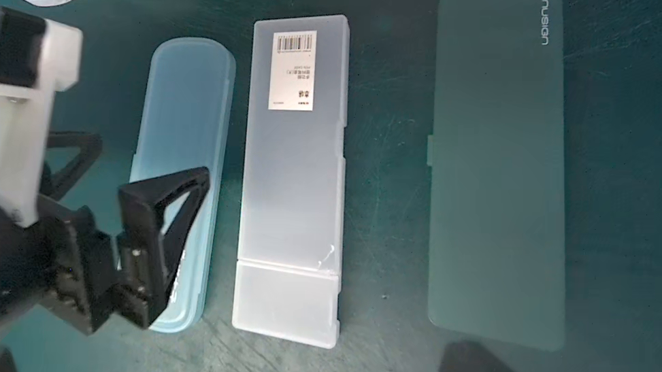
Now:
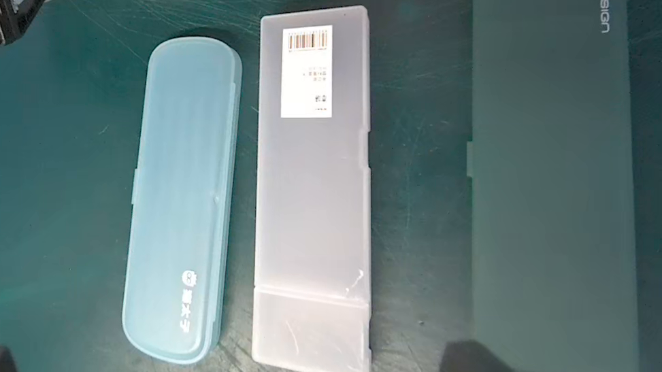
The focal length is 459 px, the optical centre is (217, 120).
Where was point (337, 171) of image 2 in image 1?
[316, 158]
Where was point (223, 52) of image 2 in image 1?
[220, 51]
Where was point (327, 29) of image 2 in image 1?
[312, 34]
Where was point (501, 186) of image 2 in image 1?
[455, 173]
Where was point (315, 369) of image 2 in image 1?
[288, 335]
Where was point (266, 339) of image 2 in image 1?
[245, 307]
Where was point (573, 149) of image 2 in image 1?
[516, 143]
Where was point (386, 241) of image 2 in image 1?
[356, 224]
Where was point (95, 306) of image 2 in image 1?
hidden
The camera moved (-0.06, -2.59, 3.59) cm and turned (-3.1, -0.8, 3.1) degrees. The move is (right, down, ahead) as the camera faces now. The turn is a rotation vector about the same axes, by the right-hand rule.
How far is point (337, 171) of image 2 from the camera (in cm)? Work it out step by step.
In image 1: (316, 158)
Lens distortion: small
Corrected for the turn = (316, 158) rotated by (3.1, 0.8, -3.1) degrees = (324, 128)
Shift in y = 128 - 171 = -43 px
Pixels from centre = 128 - 120 = 8 px
Depth = (focal length × move down - pixels from centre × move ahead) / shift = (459 × (-2.59) - 8 × 3.59) / (-43) = (-1188.81 - 28.72) / (-43) = -1217.53 / (-43) = 28.3 cm
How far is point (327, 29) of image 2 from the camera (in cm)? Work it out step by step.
In image 1: (312, 34)
Lens distortion: small, but non-square pixels can throw off triangulation
Estimated depth ≈ 29.6 cm
